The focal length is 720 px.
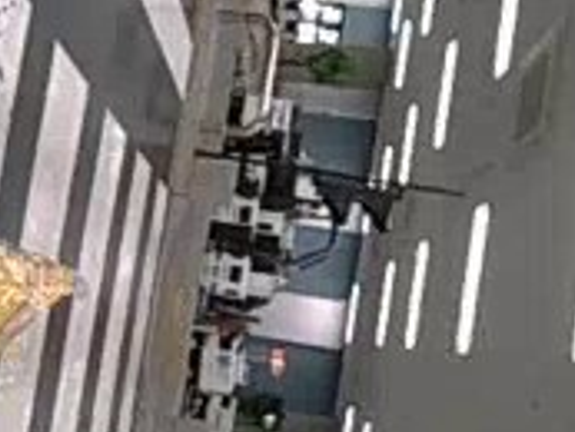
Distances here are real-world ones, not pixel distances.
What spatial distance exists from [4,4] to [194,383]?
23.531 feet

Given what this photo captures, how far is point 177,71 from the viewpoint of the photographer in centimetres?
599.4

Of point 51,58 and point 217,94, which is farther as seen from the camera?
point 217,94

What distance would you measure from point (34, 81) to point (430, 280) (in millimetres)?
6011

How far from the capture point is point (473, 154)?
724.0cm

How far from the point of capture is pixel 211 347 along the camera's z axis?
8.974 metres

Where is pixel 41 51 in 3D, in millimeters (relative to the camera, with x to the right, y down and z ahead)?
(-1024, -693, 2934)

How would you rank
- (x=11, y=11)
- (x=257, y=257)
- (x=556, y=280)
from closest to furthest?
(x=11, y=11), (x=556, y=280), (x=257, y=257)

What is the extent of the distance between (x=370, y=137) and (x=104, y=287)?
1035.9 cm

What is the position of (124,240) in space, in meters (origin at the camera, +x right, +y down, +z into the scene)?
(-1.123, 0.167, 4.874)

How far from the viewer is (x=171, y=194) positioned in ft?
21.150

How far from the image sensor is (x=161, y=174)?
5952 millimetres

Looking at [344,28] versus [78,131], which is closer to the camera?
[78,131]

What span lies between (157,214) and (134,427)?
1.945 m

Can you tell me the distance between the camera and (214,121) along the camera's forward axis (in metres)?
7.437

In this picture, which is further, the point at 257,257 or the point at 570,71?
the point at 257,257

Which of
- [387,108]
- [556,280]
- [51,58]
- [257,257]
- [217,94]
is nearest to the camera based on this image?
[51,58]

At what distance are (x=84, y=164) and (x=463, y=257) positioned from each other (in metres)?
4.152

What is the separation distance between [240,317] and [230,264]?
1.377 m

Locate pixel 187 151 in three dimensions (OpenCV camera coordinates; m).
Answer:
(-0.904, -0.579, 6.466)

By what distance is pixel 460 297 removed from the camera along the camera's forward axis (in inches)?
267.92

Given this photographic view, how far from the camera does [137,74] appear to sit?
4696mm

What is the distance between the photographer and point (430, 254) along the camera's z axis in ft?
27.676
